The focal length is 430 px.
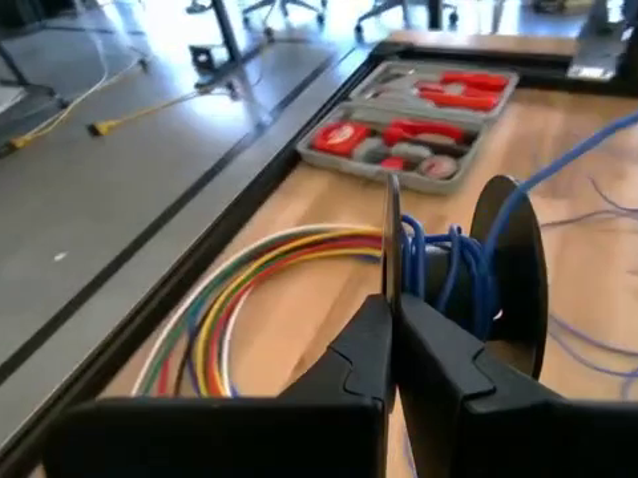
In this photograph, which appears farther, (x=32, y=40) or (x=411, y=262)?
(x=32, y=40)

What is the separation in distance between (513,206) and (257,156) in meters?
2.135

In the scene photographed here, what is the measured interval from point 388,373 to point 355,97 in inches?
23.04

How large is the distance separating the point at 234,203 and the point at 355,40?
2951mm

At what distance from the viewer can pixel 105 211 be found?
6.792 feet

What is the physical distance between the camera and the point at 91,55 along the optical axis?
366.2 centimetres

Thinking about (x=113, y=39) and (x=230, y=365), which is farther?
(x=113, y=39)

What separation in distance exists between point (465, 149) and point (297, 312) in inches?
10.64

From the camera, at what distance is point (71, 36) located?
4.054 meters

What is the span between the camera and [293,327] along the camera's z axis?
1.248 feet

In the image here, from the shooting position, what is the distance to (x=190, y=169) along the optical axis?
7.224ft

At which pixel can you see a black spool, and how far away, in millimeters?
[497,271], 136 millimeters

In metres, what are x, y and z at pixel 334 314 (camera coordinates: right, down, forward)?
(0.014, 0.067, 0.383)

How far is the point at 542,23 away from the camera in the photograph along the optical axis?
9.010 ft

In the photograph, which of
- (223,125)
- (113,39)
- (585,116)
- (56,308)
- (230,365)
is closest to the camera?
(230,365)

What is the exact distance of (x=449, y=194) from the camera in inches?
18.23

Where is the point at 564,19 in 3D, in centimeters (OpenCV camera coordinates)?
(161.9, -145.3, 274.1)

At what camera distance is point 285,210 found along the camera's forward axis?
0.496 m
